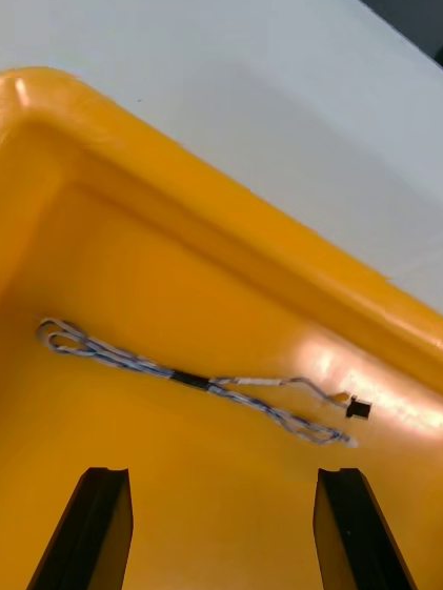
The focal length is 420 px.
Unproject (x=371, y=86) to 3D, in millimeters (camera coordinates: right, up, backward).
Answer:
(76, 105, -203)

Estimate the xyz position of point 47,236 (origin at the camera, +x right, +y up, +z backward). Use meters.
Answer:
(-0.074, 0.025, -0.177)

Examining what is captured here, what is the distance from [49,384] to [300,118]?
0.169 metres

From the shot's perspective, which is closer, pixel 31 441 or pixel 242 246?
pixel 242 246

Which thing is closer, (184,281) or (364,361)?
(184,281)

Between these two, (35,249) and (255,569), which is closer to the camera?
(35,249)

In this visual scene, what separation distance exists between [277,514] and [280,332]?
0.300ft

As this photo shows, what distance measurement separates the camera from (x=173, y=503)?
0.648ft

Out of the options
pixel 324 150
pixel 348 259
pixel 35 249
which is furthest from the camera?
pixel 324 150

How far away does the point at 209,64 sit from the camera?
186 mm

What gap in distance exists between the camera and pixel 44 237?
6.97 inches

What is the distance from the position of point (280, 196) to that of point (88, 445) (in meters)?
0.145

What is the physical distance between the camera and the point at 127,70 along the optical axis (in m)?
0.180

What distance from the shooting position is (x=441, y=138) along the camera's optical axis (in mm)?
213

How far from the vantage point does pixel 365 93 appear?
0.665 feet

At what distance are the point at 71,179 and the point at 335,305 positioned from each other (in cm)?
11.8

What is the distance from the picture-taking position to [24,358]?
179mm

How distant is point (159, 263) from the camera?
188 millimetres

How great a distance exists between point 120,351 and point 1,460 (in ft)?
0.224

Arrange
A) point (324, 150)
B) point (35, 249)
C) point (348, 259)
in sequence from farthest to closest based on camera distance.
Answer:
point (324, 150) → point (35, 249) → point (348, 259)

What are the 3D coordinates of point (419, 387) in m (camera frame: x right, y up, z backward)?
(0.105, -0.049, -0.220)

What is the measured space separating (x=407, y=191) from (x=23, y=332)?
19.7 centimetres

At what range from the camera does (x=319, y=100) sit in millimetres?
198
